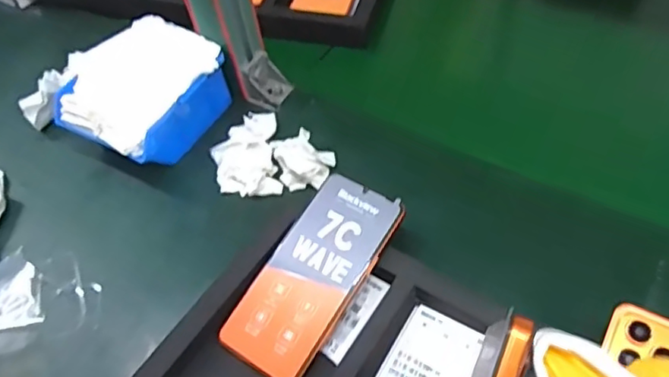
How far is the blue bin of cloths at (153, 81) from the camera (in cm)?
59.0
